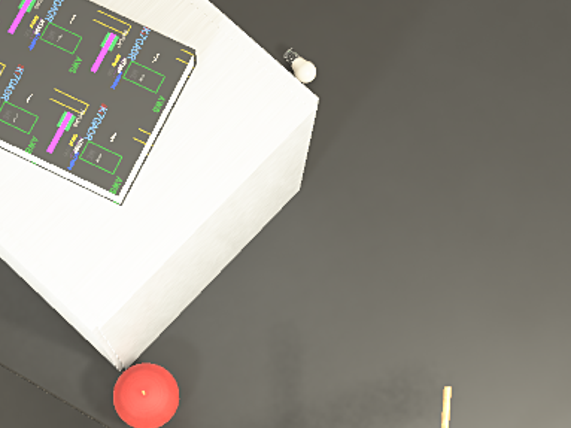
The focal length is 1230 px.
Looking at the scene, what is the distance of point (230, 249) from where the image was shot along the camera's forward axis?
1250mm

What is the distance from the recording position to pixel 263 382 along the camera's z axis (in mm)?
1275

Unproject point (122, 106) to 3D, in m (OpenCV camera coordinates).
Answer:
(-0.136, -0.090, 1.024)

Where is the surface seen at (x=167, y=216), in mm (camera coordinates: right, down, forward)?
(-100, 2, 1036)

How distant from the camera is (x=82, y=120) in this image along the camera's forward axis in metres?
1.020

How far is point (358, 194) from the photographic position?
4.363 ft

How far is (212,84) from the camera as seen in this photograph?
1.067 m

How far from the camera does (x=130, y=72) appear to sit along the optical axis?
1.032 metres

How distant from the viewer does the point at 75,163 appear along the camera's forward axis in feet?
3.315

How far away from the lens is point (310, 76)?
4.401 feet

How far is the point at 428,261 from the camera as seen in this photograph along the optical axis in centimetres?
131.5
